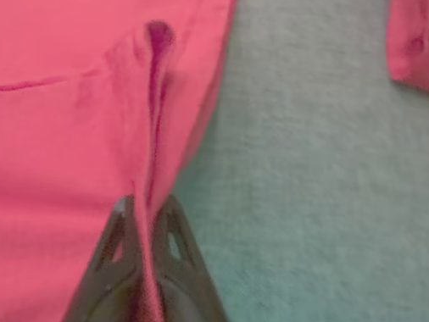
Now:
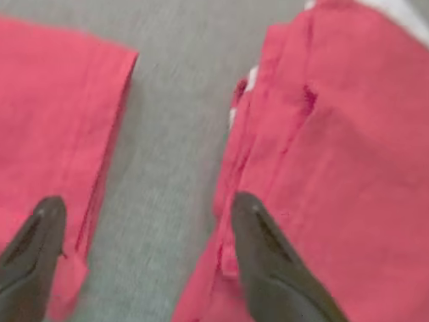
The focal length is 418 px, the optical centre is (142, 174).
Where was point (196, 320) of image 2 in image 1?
[411, 41]
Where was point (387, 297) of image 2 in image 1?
out of view
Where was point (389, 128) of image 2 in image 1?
out of view
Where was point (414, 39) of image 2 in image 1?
out of view
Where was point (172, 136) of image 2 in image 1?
out of view
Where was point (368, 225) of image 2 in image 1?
out of view
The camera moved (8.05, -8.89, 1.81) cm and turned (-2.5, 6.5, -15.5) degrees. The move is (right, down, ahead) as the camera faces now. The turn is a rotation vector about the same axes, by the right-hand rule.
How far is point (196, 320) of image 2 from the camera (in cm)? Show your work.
In image 1: (411, 41)
Lens distortion: small
Corrected for the turn = (411, 41) rotated by (2.5, -6.5, 15.5) degrees = (377, 97)
Parallax in y = 97 − 320 = -223 px
Pixels from centre = 97 − 174 = -77 px
Depth = (focal length × move down − pixels from centre × move ahead) ÷ parallax = (418 × (-8.89) − (-77) × 1.81) ÷ (-223) = (-3716.02 − (-139.37)) ÷ (-223) = -3576.65 ÷ (-223) = 16.0 cm
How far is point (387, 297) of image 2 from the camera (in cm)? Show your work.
In image 1: out of view, so can't triangulate
Estimated depth ≈ 15.1 cm
